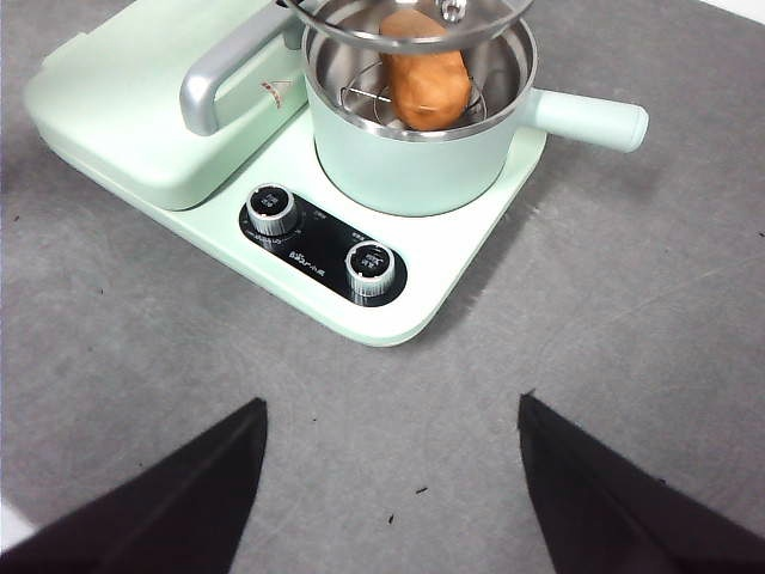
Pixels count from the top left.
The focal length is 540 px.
How far off is the orange-brown potato seen at (424,74) from the fingertips in each gripper direction?
A) right 2.1 centimetres; up 7.3 centimetres; forward 27.7 centimetres
B) left 2.1 centimetres; up 7.3 centimetres; forward 27.7 centimetres
C) left 2.1 centimetres; down 7.3 centimetres; forward 27.7 centimetres
D) right 2.1 centimetres; down 7.3 centimetres; forward 27.7 centimetres
Answer: A)
How much reach is still needed along the approach axis to get level with the lid seen at (407,22)?
A) 59.7 centimetres
B) 29.9 centimetres
Answer: B)
Could you tell me the side and height adjustment to line the gripper up with the lid seen at (407,22)?
A) right 1.0 centimetres; down 10.5 centimetres
B) right 1.0 centimetres; up 10.5 centimetres
Answer: B)
